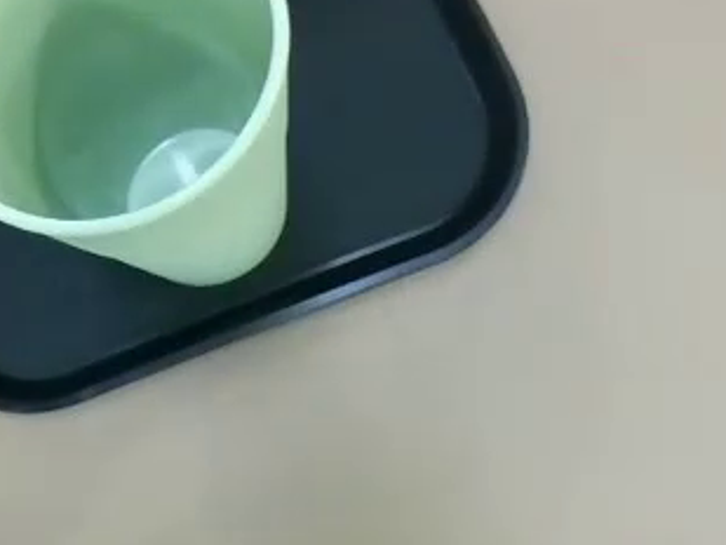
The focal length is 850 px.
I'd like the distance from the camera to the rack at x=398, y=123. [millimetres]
Around 341mm
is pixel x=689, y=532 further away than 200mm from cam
Yes
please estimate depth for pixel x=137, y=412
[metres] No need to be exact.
Around 0.32m
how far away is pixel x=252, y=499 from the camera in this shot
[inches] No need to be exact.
Around 13in
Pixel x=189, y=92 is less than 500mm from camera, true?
Yes
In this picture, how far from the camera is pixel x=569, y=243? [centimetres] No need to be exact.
Around 34cm
